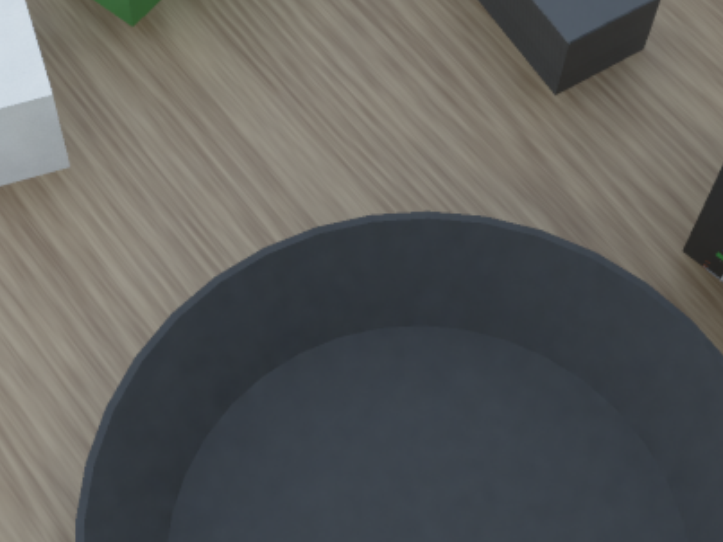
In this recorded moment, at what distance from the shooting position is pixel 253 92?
0.65 meters

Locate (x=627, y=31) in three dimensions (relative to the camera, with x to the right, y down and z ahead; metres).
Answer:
(0.108, -0.097, 0.642)

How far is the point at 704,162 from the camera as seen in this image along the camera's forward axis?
25.30 inches

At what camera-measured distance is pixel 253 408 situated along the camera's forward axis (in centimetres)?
58.2

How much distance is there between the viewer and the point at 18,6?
1.971 ft

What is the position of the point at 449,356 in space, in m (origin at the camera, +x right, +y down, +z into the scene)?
(0.033, 0.032, 0.595)

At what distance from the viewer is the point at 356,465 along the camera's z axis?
573mm

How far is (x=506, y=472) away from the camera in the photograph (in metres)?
0.57

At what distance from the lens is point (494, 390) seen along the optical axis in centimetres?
58.9

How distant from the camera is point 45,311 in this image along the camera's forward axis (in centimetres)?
60.1

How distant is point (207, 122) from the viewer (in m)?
0.64
